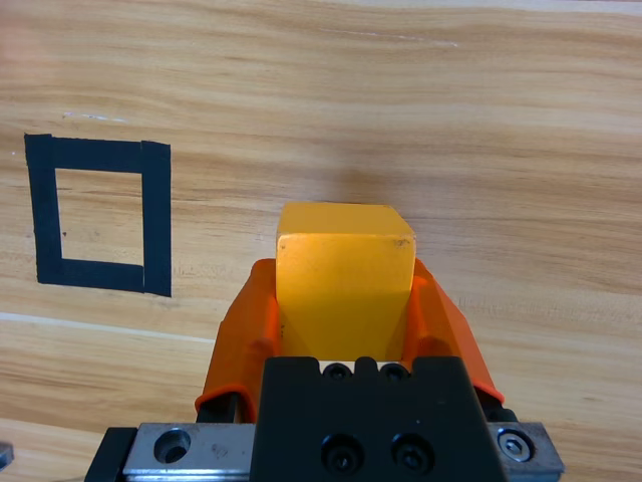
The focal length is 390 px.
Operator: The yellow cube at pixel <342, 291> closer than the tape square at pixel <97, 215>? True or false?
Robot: True
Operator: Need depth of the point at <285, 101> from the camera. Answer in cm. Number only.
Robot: 23.4
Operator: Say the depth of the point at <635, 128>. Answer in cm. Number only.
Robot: 21.4
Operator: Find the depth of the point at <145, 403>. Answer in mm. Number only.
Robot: 293
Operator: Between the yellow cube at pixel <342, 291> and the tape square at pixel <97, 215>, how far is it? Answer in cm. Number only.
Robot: 21.5
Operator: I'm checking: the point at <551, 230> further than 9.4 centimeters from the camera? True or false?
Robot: True
